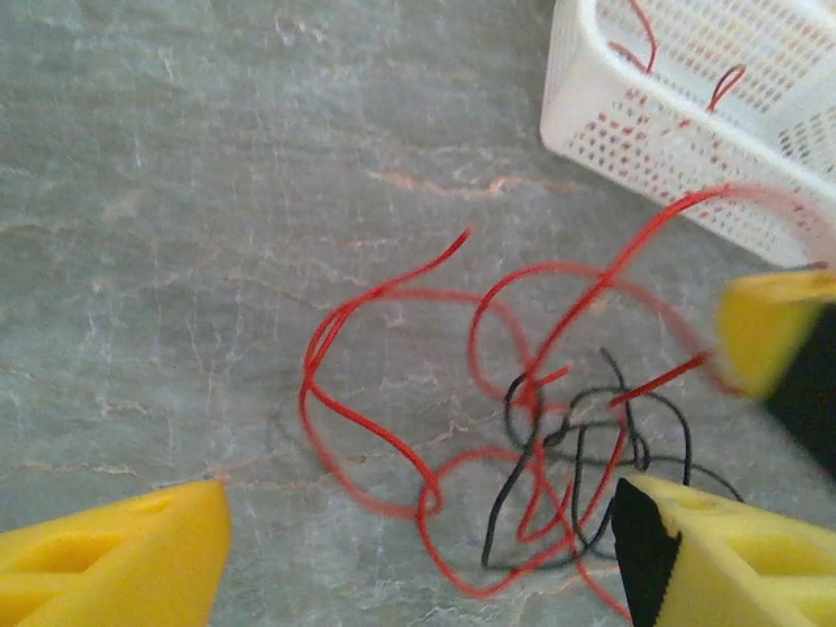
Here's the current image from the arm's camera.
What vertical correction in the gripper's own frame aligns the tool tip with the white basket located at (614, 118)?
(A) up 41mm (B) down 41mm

(A) up 41mm

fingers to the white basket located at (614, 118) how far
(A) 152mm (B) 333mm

(B) 333mm

